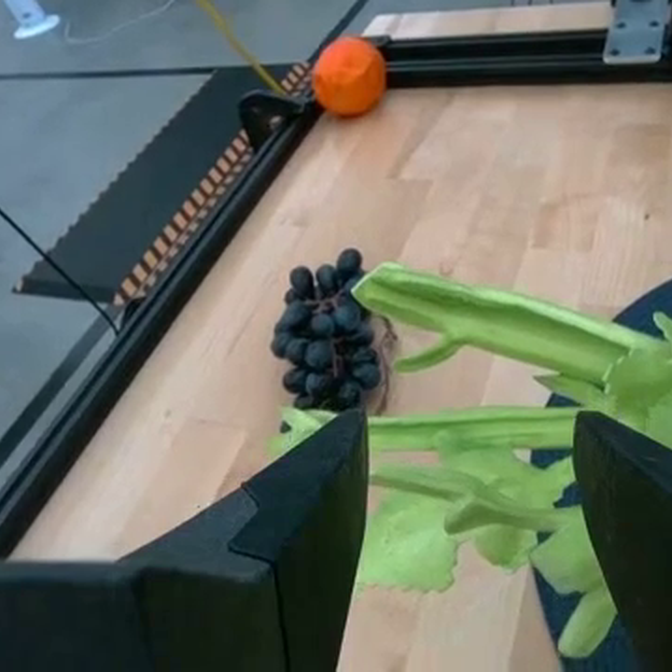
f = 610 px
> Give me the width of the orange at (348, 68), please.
0.07m
